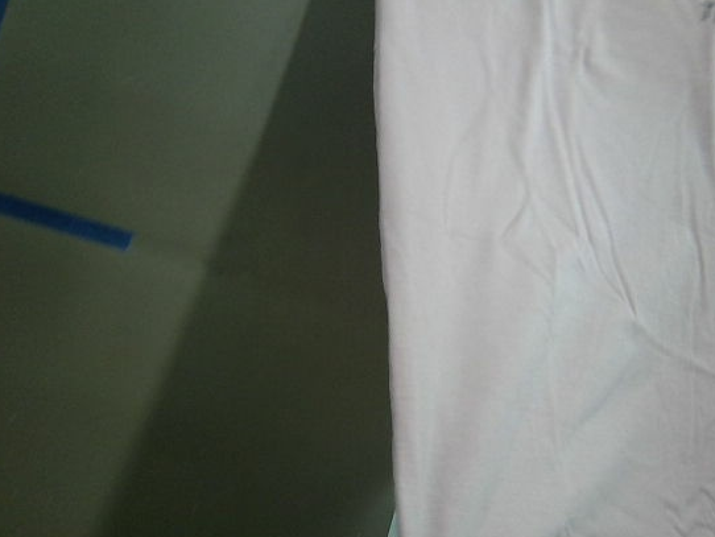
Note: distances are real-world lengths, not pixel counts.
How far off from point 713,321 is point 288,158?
219mm

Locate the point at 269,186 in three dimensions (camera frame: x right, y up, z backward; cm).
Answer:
(-4.5, 4.2, -31.8)

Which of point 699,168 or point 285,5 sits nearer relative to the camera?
point 699,168

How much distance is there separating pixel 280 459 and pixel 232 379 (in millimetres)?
50

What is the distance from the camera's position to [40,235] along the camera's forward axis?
30.3 cm

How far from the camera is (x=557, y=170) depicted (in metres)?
0.264

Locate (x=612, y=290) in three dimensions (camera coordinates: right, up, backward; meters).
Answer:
(0.112, -0.010, -0.267)

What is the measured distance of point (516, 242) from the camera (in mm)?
250

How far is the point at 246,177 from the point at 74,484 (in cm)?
17.9

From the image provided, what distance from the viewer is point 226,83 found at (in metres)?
0.312

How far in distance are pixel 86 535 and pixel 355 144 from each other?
0.802ft

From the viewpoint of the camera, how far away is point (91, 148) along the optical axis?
305 millimetres

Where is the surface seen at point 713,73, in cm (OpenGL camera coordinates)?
(16.6, 9.1, -28.5)

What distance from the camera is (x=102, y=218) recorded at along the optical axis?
0.307 m

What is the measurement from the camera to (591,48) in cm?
27.7

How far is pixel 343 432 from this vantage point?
0.329m

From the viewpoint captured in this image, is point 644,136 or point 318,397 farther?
point 318,397

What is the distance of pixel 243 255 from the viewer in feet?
1.041

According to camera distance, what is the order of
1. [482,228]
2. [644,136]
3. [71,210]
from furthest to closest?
[71,210] > [644,136] > [482,228]

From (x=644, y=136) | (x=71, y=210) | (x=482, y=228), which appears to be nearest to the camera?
(x=482, y=228)

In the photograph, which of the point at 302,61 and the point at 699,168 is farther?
the point at 302,61

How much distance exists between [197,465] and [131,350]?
0.226ft

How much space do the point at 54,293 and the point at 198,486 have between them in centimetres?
12.2
